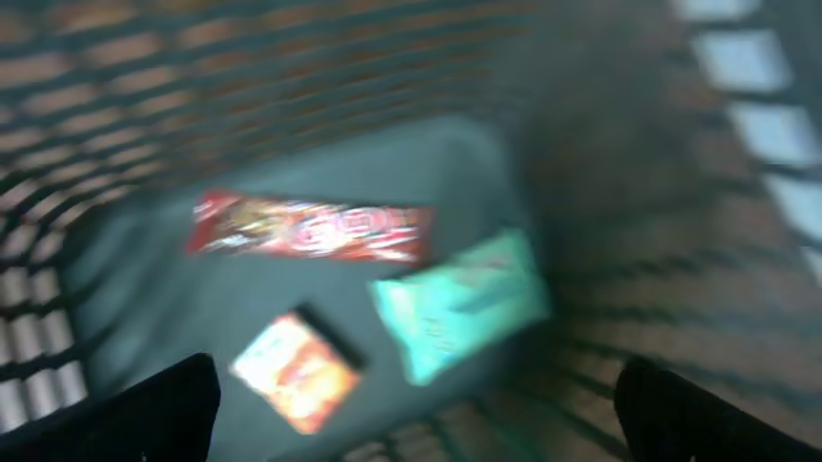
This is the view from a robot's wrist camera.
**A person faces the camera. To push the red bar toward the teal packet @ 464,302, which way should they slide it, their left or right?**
left

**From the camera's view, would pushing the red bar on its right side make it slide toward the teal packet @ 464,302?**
no

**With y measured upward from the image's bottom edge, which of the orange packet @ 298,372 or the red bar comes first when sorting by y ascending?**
the orange packet

